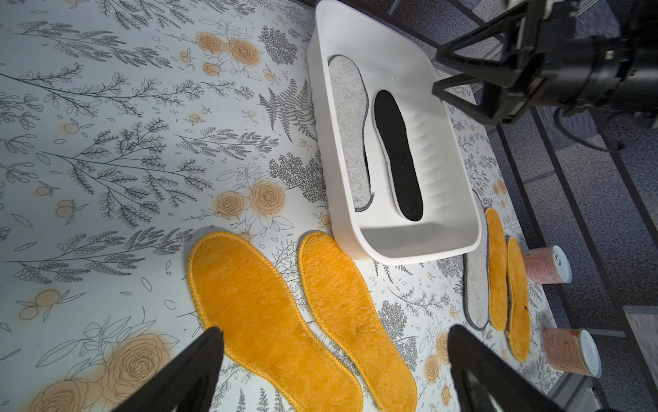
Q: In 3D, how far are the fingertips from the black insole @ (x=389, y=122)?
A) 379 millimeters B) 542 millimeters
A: A) 379 millimeters
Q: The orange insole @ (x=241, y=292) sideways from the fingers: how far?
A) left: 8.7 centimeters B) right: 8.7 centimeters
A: A) left: 8.7 centimeters
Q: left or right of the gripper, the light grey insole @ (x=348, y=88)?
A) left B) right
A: B) right
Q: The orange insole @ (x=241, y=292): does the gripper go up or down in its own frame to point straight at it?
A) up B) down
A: B) down
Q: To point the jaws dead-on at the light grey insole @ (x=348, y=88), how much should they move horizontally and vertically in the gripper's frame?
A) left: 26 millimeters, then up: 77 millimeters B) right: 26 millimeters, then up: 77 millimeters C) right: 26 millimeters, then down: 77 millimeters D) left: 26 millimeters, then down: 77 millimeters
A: B) right: 26 millimeters, then up: 77 millimeters
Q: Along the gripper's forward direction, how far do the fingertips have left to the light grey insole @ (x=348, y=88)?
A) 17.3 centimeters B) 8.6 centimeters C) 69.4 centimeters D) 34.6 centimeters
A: D) 34.6 centimeters
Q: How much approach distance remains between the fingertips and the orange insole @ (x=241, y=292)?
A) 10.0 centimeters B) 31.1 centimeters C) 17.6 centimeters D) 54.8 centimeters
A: A) 10.0 centimeters
